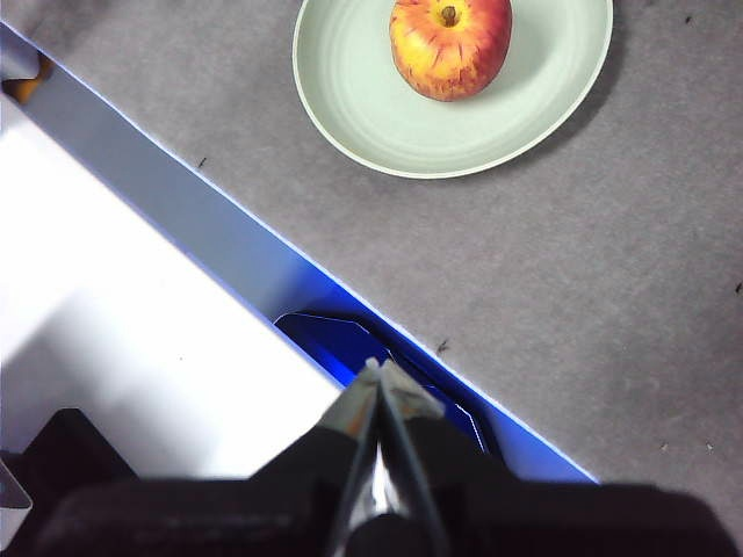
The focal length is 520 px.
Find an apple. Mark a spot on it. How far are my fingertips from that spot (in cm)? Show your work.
Where the fingertips would meet: at (380, 377), depth ≈ 13.4 cm
Apple: at (451, 45), depth ≈ 28.5 cm
Forward = object depth - fingertip depth = 28.5 - 13.4 = 15.1 cm
Right of the fingertips ≈ 3.8 cm
Down from the fingertips ≈ -15.1 cm
Total distance = sqrt(forward^2 + right^2 + down^2) = sqrt(15.1^2 + 3.8^2 + (-15.1)^2) = 21.7 cm
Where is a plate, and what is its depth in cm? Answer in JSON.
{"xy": [383, 110], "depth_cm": 35.4}
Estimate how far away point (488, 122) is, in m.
0.334
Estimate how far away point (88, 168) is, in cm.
40.6
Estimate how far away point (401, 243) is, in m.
0.335
